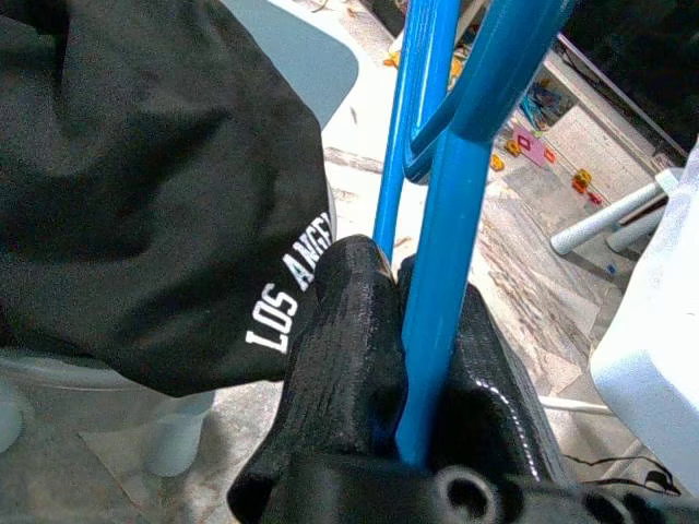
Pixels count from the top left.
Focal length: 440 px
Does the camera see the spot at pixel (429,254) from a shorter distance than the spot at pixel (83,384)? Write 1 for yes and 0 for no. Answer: 1
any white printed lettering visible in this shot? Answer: yes, there is
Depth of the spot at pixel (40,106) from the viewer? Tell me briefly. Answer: Around 205 millimetres.
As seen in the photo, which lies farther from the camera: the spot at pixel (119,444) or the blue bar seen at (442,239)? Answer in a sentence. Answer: That's the spot at pixel (119,444).
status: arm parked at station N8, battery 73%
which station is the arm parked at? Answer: station N8
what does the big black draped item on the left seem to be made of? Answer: It looks like woven fabric.
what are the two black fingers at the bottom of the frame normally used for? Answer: gripping and holding objects
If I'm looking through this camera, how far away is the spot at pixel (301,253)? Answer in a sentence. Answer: That's 276 millimetres.
